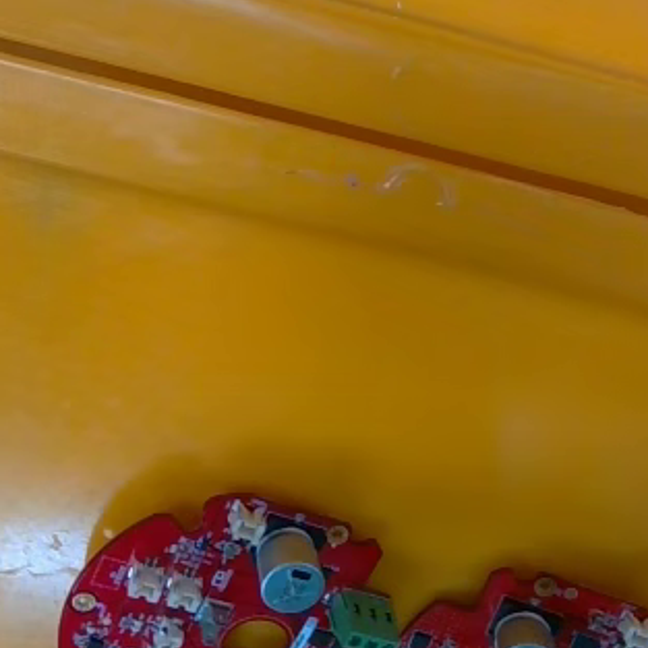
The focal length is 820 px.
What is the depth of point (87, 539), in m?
0.226
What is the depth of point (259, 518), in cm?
20.8
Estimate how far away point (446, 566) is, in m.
0.227
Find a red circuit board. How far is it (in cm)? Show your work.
Pixel: (100, 626)
Edge pixels: (64, 615), (330, 630)
Apparent size = sqrt((330 - 64)^2 + (630 - 615)^2) = 266 px
True size: about 7.3 cm
Depth = focal length * true size / apparent size = 820 * 7.3 / 266 = 22.5 cm
